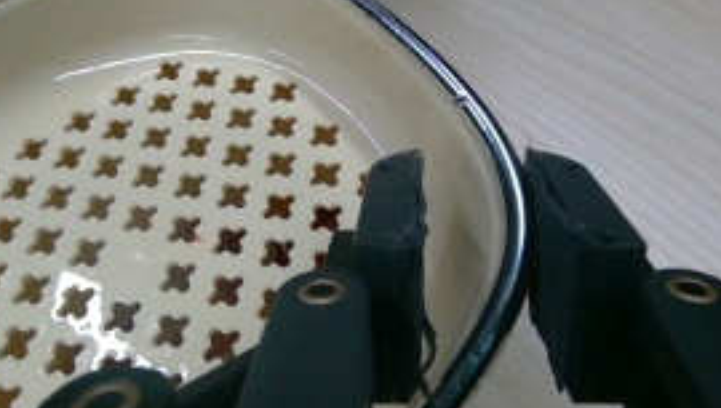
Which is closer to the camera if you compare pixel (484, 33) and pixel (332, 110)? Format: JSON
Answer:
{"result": "pixel (332, 110)"}
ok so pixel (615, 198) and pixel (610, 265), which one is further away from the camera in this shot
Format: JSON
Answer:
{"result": "pixel (615, 198)"}
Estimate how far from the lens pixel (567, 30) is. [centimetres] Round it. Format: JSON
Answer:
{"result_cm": 28}
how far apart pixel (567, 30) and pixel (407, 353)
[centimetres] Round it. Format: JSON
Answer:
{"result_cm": 25}
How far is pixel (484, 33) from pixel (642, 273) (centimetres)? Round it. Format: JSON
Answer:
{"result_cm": 24}
